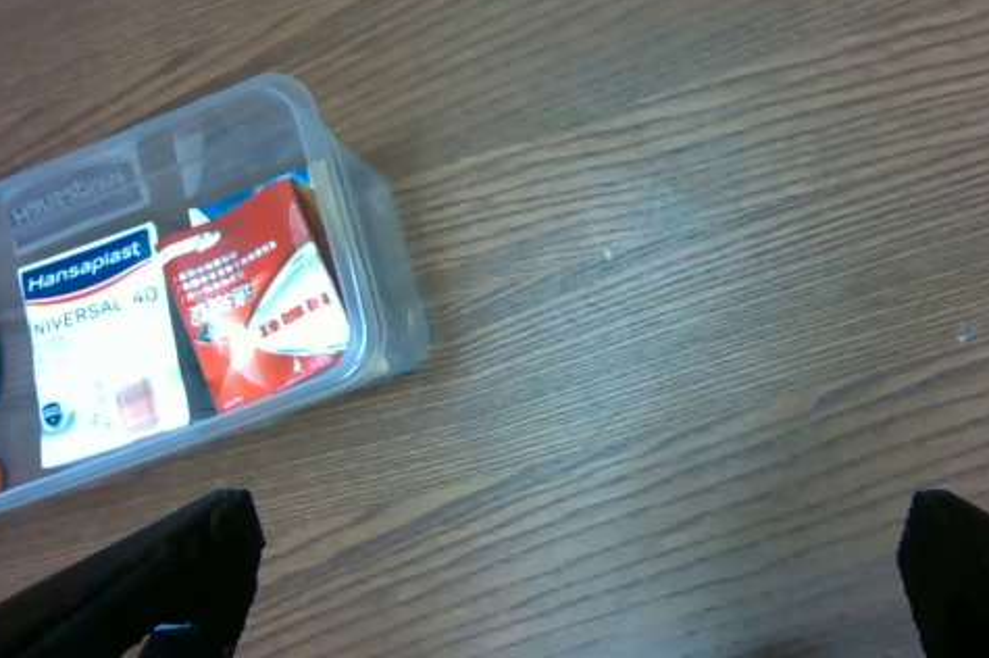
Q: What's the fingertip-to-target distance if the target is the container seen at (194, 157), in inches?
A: 11.3 inches
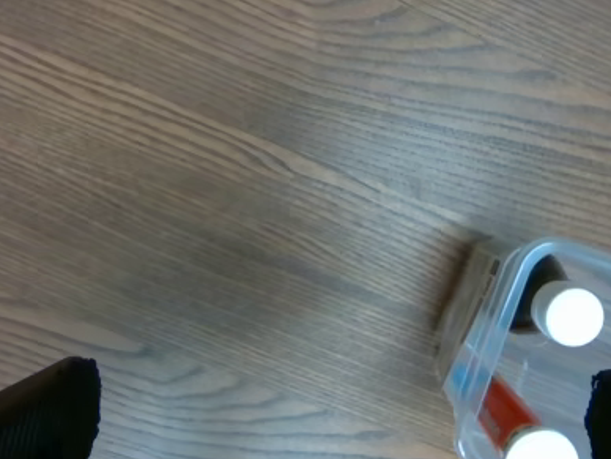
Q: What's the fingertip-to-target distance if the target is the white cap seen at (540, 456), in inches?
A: 7.1 inches
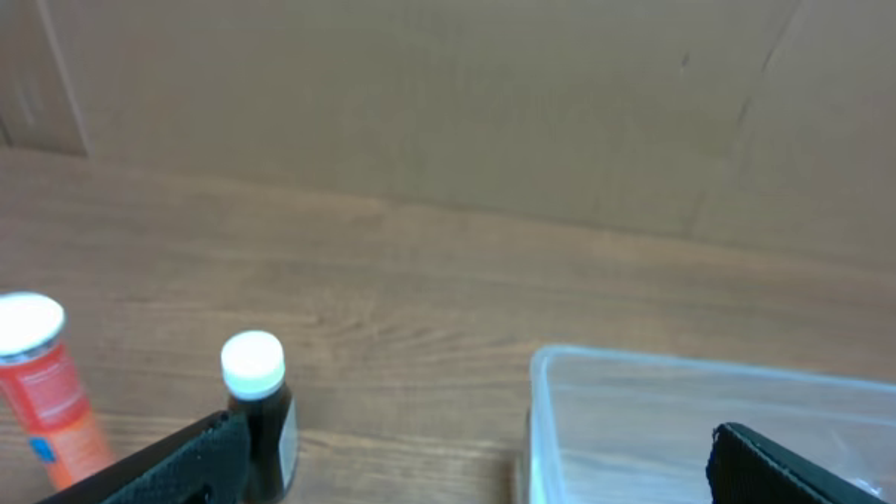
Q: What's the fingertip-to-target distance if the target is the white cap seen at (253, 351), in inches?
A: 7.8 inches
